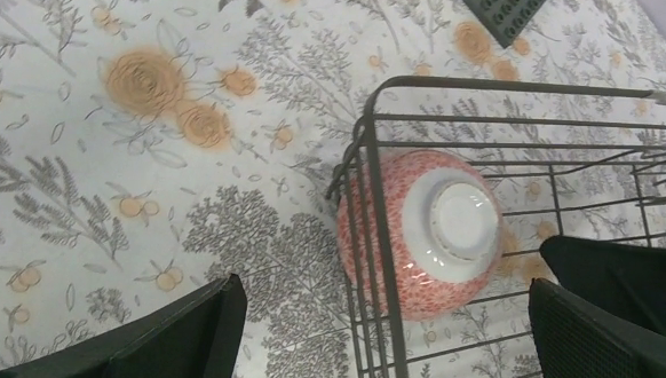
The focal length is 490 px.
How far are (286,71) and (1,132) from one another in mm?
168

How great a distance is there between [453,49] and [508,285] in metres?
0.202

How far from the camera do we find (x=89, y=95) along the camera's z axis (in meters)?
0.306

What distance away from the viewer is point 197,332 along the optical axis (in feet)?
0.379

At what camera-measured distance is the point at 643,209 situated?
428 mm

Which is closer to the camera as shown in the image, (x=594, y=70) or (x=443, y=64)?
(x=443, y=64)

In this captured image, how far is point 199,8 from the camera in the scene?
0.343 m

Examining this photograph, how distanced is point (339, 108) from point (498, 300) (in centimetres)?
19.2

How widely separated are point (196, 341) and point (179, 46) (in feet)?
0.851

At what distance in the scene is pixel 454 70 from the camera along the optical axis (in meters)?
0.410

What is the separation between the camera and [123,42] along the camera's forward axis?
12.62 inches

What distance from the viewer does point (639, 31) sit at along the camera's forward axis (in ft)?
1.708

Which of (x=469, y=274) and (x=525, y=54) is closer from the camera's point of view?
(x=469, y=274)

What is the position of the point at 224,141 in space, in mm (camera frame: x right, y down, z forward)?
(-68, -30, 327)

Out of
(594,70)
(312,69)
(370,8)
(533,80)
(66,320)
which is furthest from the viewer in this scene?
(594,70)

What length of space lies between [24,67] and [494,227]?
285mm

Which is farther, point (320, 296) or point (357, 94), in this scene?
point (357, 94)

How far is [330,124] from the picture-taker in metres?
0.357

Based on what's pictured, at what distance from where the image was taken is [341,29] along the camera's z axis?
14.95 inches

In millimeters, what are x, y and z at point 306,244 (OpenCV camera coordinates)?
(-17, 37, 329)

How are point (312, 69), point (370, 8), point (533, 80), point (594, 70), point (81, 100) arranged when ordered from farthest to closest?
point (594, 70) > point (533, 80) > point (370, 8) > point (312, 69) > point (81, 100)

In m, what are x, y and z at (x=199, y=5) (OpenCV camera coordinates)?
(-0.086, -0.121, 0.344)
